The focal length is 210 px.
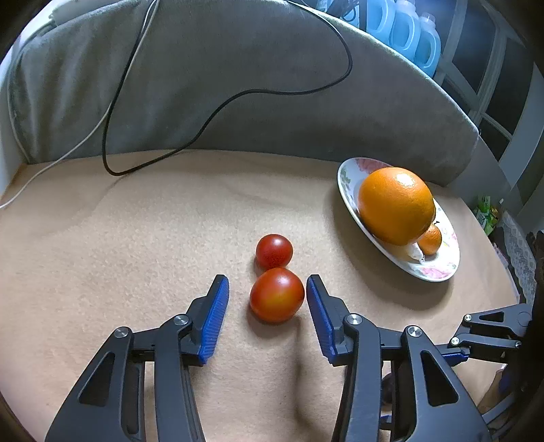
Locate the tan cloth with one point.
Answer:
(136, 244)

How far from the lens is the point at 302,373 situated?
10.2cm

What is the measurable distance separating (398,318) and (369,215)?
92mm

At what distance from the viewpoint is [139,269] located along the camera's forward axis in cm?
12.0

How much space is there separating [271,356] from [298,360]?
0.017 metres

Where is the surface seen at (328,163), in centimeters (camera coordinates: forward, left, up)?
(27.0, -8.3, 8.6)

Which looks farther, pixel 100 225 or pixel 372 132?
pixel 372 132

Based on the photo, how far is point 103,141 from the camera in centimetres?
11.6

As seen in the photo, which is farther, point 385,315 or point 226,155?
point 226,155

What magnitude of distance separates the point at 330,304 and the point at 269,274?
0.042 metres

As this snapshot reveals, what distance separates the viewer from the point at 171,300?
0.114m

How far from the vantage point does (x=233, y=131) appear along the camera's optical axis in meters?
0.219

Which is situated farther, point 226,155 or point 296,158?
point 296,158

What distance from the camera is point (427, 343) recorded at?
54 mm

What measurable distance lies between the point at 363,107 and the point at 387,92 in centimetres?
4.4

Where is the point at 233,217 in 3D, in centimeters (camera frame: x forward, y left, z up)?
(16.9, 2.9, 0.7)

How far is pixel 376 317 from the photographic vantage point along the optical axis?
13.6 centimetres

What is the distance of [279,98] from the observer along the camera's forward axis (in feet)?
0.646
